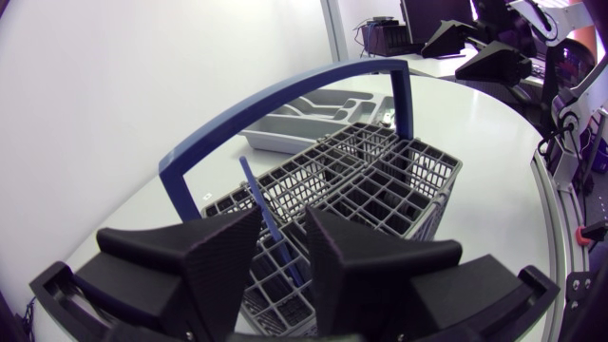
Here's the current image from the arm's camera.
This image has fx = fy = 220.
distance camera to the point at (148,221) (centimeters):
37
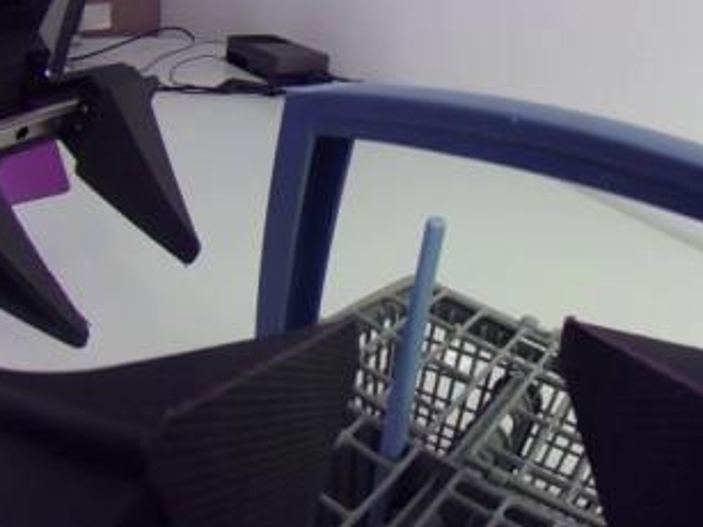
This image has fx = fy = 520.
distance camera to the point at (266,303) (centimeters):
15
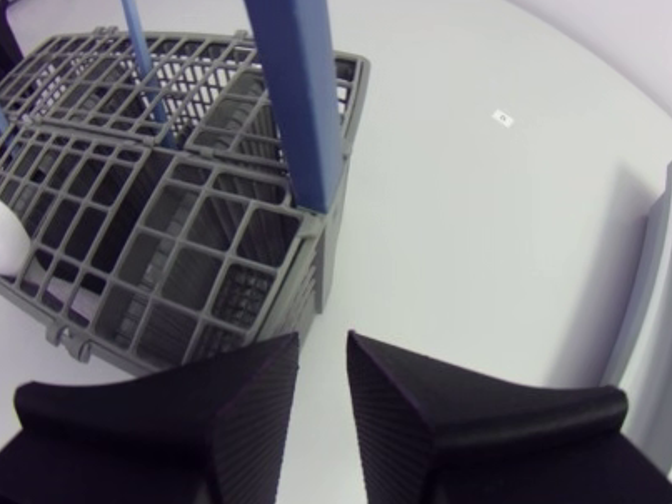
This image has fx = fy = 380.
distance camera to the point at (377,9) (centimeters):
38
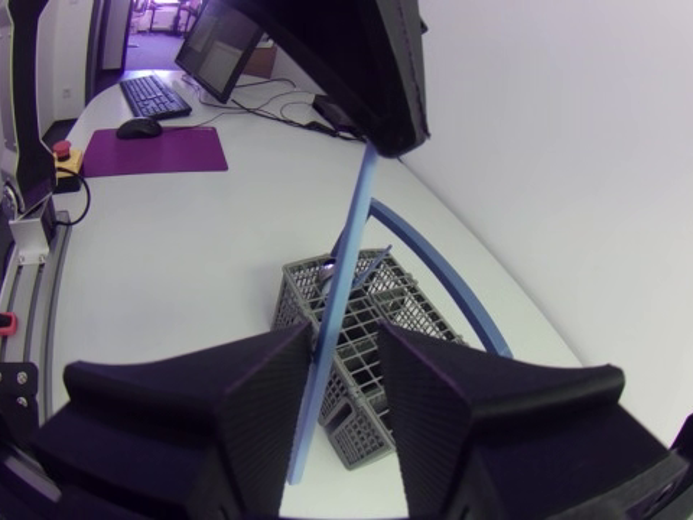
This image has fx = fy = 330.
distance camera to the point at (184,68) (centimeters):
98
